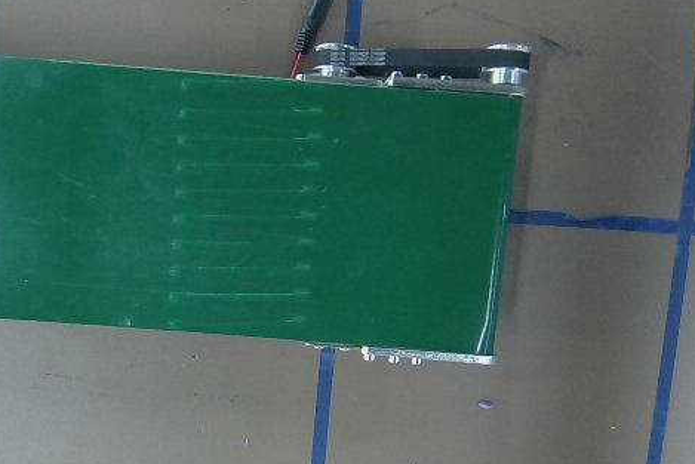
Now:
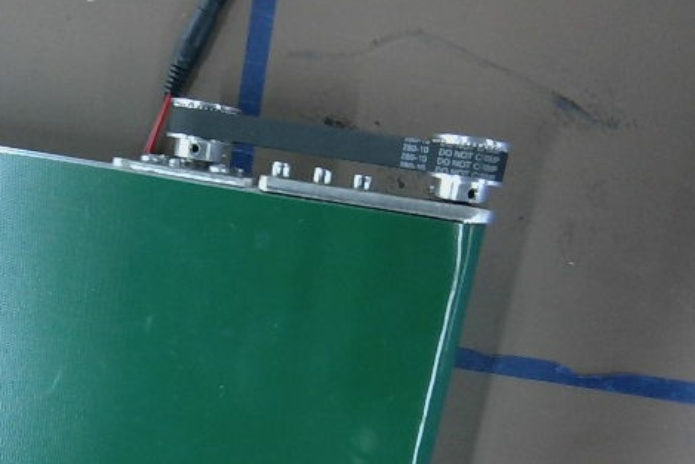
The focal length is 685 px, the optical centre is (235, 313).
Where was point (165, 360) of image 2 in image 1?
[335, 199]
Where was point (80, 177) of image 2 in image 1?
[277, 87]
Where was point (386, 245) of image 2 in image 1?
[466, 112]
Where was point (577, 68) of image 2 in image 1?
[553, 21]
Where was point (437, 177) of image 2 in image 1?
[491, 70]
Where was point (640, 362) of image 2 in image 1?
[618, 207]
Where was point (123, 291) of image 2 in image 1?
[307, 156]
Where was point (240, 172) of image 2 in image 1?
[373, 78]
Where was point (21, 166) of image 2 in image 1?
[241, 82]
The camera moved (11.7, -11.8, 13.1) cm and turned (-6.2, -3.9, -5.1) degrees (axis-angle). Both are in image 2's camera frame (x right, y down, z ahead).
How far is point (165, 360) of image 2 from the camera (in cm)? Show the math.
In image 1: (335, 199)
Lens distortion: small
With the camera's turn undone = (335, 199) rotated by (6.2, 3.9, 5.1) degrees = (400, 131)
Shift in x = 400 - 165 = 235 px
Pixels from centre = 400 - 235 = 165 px
Depth = (focal length · move right - pixels from centre · move ahead) / shift = (685 · 11.7 - 165 · 13.1) / 235 = (8014.5 - 2161.5) / 235 = 5853 / 235 = 24.9 cm
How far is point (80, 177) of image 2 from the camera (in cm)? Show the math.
In image 1: (277, 87)
Lens distortion: small
With the camera's turn undone = (277, 87) rotated by (6.2, 3.9, 5.1) degrees = (351, 6)
Shift in x = 351 - 80 = 271 px
Pixels from centre = 351 - 235 = 116 px
Depth = (focal length · move right - pixels from centre · move ahead) / shift = (685 · 11.7 - 116 · 13.1) / 271 = (8014.5 - 1519.6) / 271 = 6494.9 / 271 = 24.0 cm
